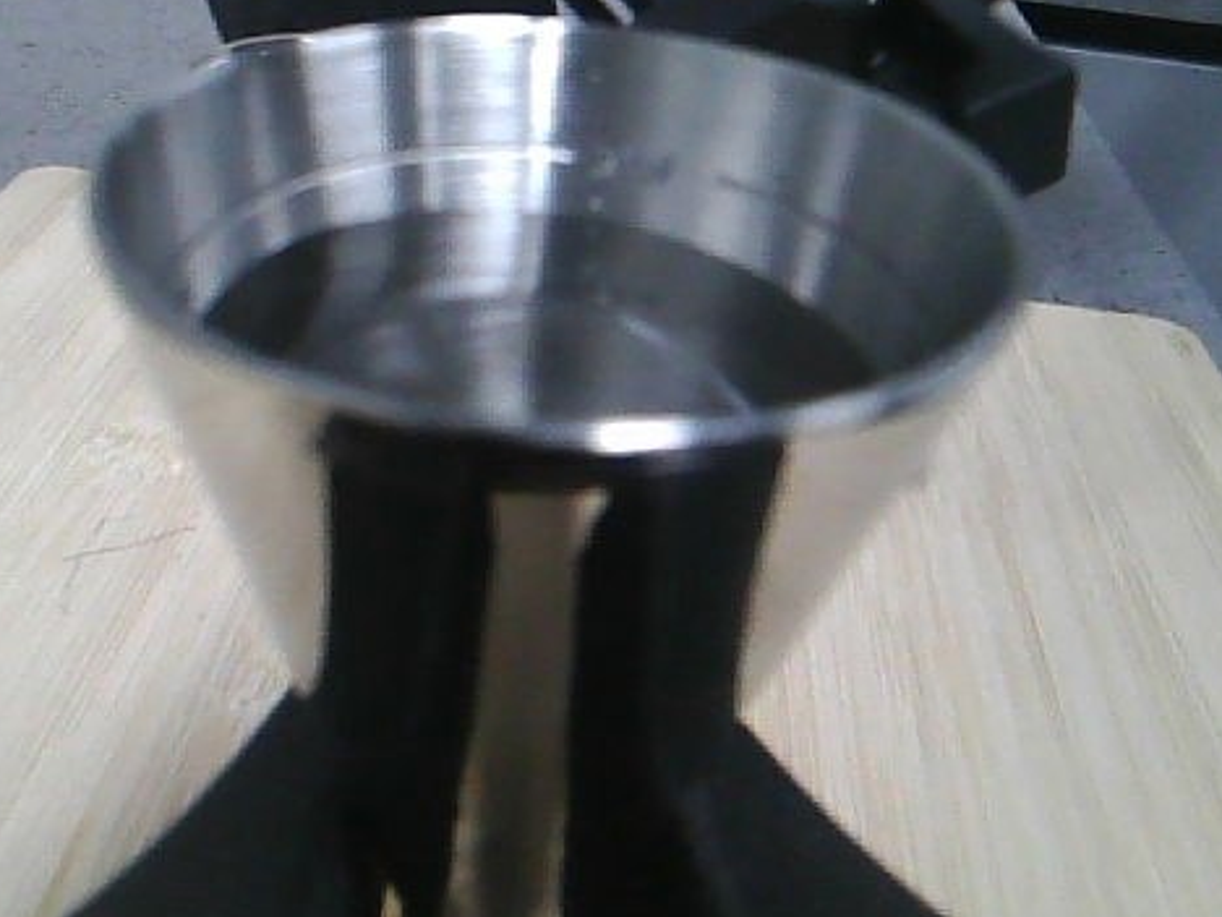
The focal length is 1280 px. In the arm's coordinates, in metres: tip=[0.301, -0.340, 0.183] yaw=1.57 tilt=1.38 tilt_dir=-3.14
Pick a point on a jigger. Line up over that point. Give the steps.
Jigger: pixel (554, 254)
Going straight down, the gripper lands at: (498, 695)
Gap right in the picture ≈ 0.001 m
Gap up in the picture ≈ -0.006 m, after correcting for the viewing angle (in raw pixels, the point is above the landing spot)
Picture right, in the arm's axes = (cos(yaw), sin(yaw)) = (cos(1.57), sin(1.57)) = (0.001, 1.000)
Picture up, in the arm's axes = (-sin(yaw), cos(yaw)) = (-1.000, 0.001)
Move = gap right * picture right + gap up * picture up = 0.001 * (0.001, 1.000) + (-0.006) * (-1.000, 0.001) = (0.006, 0.001) m
Target = tip + move = (0.301, -0.340) + (0.006, 0.001) = (0.307, -0.339) m
Length of the move = sqrt(0.006^2 + 0.001^2) = 0.006 m
Lined up before moving (within 0.02 m)? 0.006 < 0.02, so yes
